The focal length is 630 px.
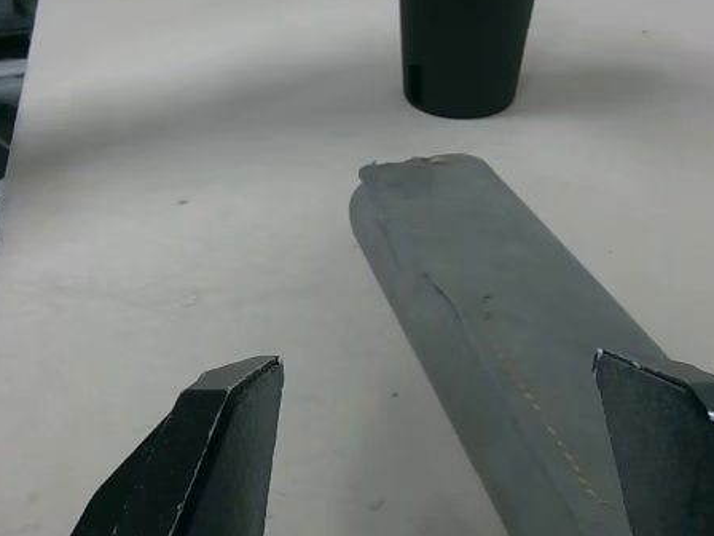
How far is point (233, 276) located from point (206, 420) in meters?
0.12

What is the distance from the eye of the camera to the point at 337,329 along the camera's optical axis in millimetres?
171

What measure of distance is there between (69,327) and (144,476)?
0.425ft

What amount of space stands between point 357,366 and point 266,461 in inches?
2.66

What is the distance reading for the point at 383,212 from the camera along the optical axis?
177mm

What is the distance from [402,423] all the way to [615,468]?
63 millimetres

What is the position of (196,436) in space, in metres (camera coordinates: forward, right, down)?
(0.066, -0.017, 0.018)

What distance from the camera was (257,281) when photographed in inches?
7.44

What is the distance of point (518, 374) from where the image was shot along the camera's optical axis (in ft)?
0.39

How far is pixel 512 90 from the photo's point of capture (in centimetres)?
27.4

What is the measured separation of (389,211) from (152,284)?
0.246 feet

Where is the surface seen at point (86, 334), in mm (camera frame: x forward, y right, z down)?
(174, -75, 18)

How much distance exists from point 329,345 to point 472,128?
0.444 ft

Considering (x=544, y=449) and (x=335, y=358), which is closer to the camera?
(x=544, y=449)

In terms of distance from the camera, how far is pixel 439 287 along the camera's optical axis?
0.15m

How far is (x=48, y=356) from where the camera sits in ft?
0.55

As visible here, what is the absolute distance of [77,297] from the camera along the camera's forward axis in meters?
0.19

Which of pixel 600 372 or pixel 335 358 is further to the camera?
pixel 335 358

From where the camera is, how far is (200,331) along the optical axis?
173mm

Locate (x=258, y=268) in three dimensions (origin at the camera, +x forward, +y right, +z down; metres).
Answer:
(0.194, -0.030, 0.000)
